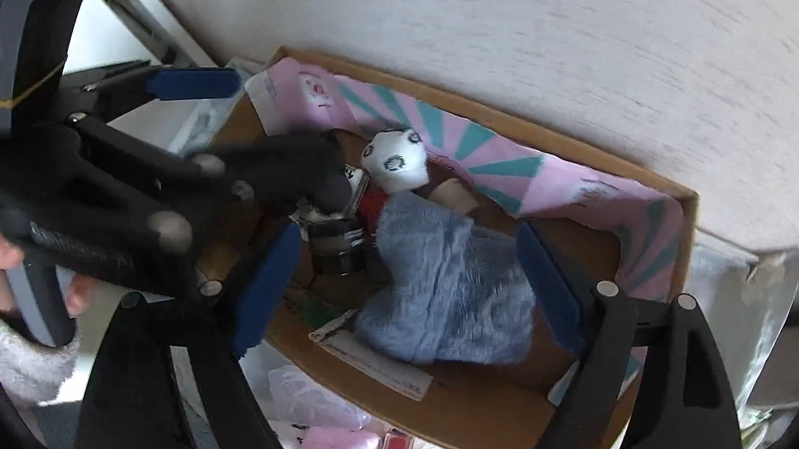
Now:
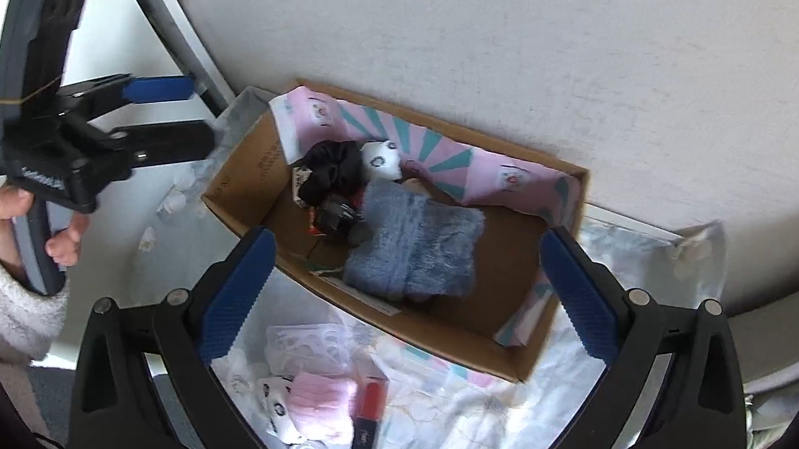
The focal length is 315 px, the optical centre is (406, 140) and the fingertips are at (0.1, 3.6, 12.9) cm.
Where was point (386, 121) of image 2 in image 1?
[407, 105]
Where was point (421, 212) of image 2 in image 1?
[463, 255]
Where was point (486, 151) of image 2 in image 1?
[562, 161]
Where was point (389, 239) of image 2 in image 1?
[416, 304]
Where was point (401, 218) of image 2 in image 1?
[434, 271]
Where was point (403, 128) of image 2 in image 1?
[434, 116]
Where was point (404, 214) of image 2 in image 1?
[439, 263]
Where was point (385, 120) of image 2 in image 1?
[405, 104]
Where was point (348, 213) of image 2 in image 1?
[358, 240]
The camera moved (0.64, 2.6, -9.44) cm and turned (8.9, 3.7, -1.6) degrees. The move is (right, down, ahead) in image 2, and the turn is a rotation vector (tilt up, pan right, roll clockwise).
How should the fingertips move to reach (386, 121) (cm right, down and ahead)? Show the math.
Match in image 1: (407, 105)
Lens distortion: small
Without the rotation = (407, 105) rotated by (-8.9, -3.7, 1.6) degrees = (387, 154)
Shift in y = 154 - 121 = 33 px
Pixels from centre = 154 - 140 = 14 px
Depth = (focal length * move down - pixels from centre * move ahead) / shift = (315 * 2.6 - 14 * (-9.44)) / 33 = (819 - (-132.16)) / 33 = 951.16 / 33 = 28.8 cm
Right of the camera = (x - centre x) * depth / focal length = (386 - 406) * 28.8 / 315 = -1.8 cm
Down from the camera = (y - centre y) * depth / focal length = (121 - 140) * 28.8 / 315 = -1.7 cm
Offset = (right, down, depth) - fingertips = (-1.8, -1.7, 28.8) - (0.1, 3.6, 12.9) = (-1.9, -5.3, 15.9) cm
Is that point where the fingertips would close? no
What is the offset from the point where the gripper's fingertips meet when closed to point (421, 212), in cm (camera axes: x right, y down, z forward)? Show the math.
Match in image 1: (463, 255)
Lens distortion: small
Without the rotation = (463, 255) rotated by (-8.9, -3.7, 1.6) degrees = (441, 314)
Shift in y = 314 - 212 = 102 px
Pixels from centre = 314 - 140 = 174 px
Depth = (focal length * move down - pixels from centre * move ahead) / shift = (315 * 2.6 - 174 * (-9.44)) / 102 = (819 - (-1642.56)) / 102 = 2461.56 / 102 = 24.1 cm
Right of the camera: about 1.2 cm
Down from the camera: about 5.7 cm
Offset = (right, down, depth) - fingertips = (1.2, 5.7, 24.1) - (0.1, 3.6, 12.9) = (1.1, 2.1, 11.2) cm
Is that point where the fingertips would close? no
